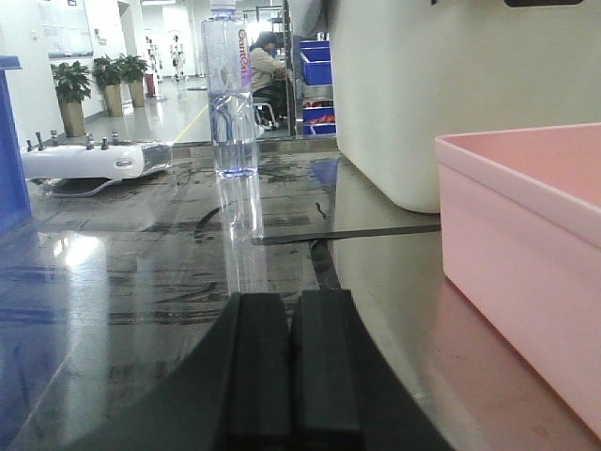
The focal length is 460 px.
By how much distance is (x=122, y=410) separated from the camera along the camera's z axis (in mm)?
222

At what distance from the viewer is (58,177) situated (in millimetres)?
553

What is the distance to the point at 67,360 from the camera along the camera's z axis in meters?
0.260

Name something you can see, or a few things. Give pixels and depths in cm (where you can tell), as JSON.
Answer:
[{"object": "clear water bottle", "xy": [232, 89]}, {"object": "pink bin", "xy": [526, 244], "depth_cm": 23.5}]

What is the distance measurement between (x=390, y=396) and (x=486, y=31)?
0.381m

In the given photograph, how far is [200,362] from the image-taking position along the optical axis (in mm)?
82

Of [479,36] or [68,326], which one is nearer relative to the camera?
[68,326]

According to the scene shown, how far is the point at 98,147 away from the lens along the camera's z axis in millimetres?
560

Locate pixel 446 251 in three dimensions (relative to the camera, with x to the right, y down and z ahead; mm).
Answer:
(111, 33, 328)

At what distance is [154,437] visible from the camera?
0.204 feet

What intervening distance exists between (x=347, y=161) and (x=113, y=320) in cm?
45.0

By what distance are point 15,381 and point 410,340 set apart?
0.213 m

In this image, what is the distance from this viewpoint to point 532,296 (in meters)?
0.236

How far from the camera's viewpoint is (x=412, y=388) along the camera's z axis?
9.08 inches

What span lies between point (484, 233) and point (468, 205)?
2.1 centimetres

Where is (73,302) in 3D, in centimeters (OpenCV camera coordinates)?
(-14.8, 6.7, 32.1)

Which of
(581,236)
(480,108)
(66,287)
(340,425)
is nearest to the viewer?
(340,425)
